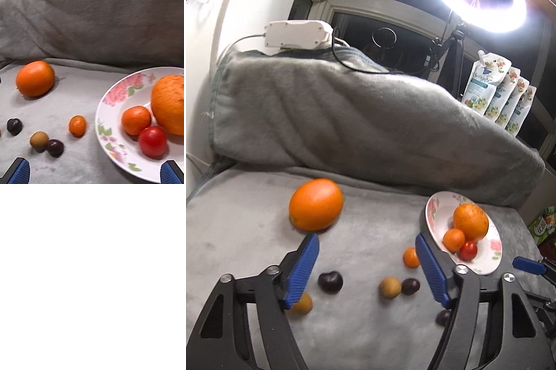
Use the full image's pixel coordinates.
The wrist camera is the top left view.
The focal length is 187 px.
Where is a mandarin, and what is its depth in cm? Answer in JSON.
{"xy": [135, 120], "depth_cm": 20.5}
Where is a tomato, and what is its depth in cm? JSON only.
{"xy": [152, 141], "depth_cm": 18.5}
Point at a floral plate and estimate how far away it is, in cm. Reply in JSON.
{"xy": [114, 95], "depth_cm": 25.2}
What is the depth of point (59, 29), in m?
0.330
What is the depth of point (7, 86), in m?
0.402
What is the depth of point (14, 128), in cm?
27.7
